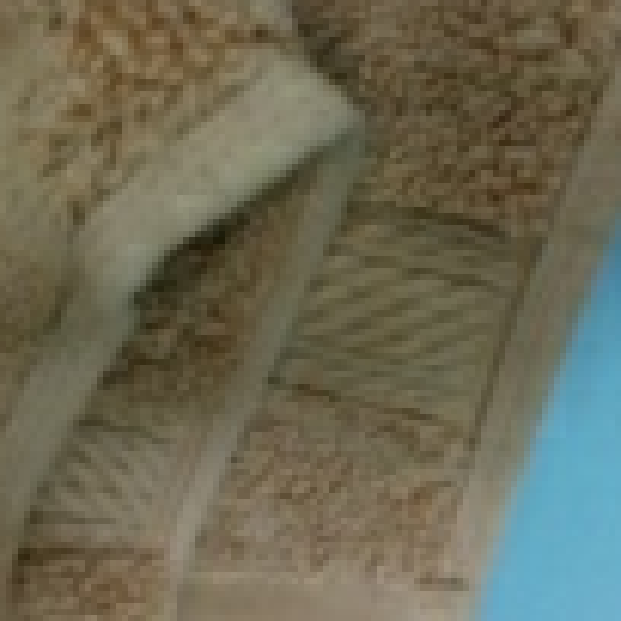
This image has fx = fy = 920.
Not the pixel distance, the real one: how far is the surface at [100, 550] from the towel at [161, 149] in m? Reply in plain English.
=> My estimate is 0.074 m.
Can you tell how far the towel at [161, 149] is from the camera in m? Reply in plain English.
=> 0.086 m or so.
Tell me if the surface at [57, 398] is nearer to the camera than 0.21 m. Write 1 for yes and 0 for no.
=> 1
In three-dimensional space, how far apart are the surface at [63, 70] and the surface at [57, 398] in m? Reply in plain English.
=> Around 0.047 m, point to point.
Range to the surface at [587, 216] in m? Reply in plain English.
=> Its depth is about 0.114 m.
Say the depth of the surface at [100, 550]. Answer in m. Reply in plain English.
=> Estimated at 0.137 m.
